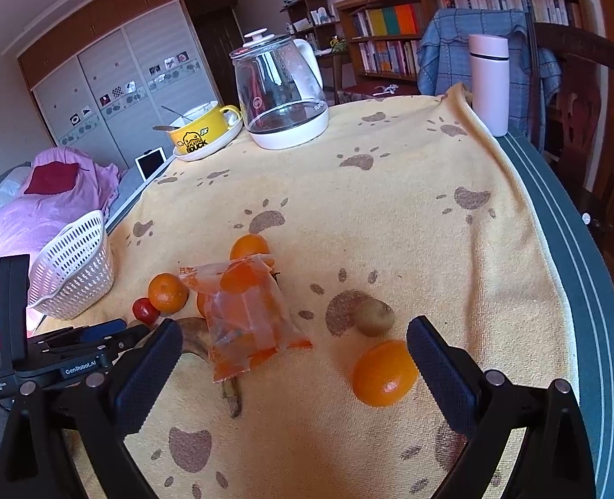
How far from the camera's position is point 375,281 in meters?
0.225

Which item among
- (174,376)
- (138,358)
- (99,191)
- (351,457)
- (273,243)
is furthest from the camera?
(99,191)

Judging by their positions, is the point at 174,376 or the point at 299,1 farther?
the point at 299,1

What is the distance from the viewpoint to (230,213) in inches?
13.89

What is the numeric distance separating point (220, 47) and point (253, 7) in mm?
1355

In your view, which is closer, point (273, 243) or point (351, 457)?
point (351, 457)

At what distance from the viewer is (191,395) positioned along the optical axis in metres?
0.185

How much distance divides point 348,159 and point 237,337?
0.915 feet

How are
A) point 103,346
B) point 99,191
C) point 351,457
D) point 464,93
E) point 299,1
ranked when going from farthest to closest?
1. point 299,1
2. point 99,191
3. point 464,93
4. point 103,346
5. point 351,457

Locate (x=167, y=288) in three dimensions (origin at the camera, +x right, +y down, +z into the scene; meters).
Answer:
(-0.133, 0.038, 0.241)

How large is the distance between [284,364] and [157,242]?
272 millimetres

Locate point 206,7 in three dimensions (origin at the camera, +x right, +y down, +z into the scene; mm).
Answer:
(-1741, -4297, 3321)

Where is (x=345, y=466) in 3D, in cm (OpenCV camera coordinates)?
(2.5, 13.1, 13.0)

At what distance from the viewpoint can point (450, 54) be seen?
0.809m

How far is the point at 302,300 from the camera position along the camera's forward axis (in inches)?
9.11

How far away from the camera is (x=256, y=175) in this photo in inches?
15.40

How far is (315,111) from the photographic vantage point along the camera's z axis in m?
0.419

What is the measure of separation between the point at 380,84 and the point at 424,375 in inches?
67.65

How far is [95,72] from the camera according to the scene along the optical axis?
2220 mm

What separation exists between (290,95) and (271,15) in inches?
144.95

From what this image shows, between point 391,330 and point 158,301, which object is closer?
point 391,330

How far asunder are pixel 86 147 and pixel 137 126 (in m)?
0.802

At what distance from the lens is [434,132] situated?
357mm
